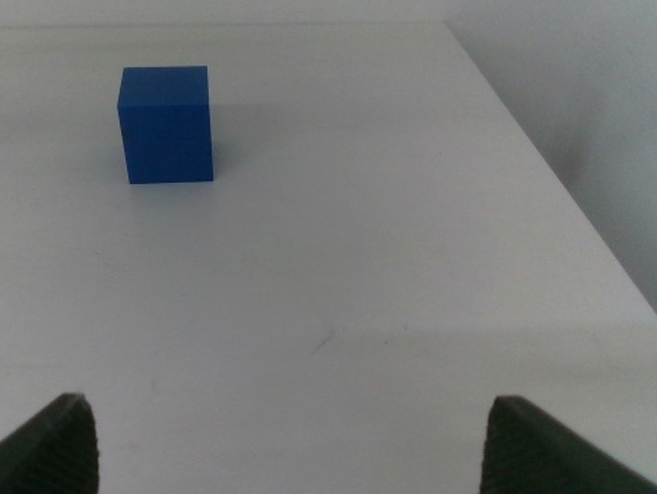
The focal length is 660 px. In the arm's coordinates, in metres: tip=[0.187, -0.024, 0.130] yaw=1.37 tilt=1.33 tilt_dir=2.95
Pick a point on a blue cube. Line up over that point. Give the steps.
Blue cube: pixel (162, 92)
Where the gripper would land: below the picture
Gap right in the picture ≈ -0.063 m
Gap up in the picture ≈ 0.287 m
Picture right, in the arm's axes = (cos(yaw), sin(yaw)) = (cos(1.37), sin(1.37)) = (0.199, 0.980)
Picture up, in the arm's axes = (-sin(yaw), cos(yaw)) = (-0.980, 0.199)
Move = gap right × picture right + gap up × picture up = -0.063 × (0.199, 0.980) + 0.287 × (-0.980, 0.199) = (-0.294, -0.005) m
Target = tip + move = (0.187, -0.024) + (-0.294, -0.005) = (-0.107, -0.029) m
Length of the move = √((-0.294)² + (-0.005)²) = 0.294 m
Lined up before the move (within 0.02 m)? 0.294 ≥ 0.02, so no
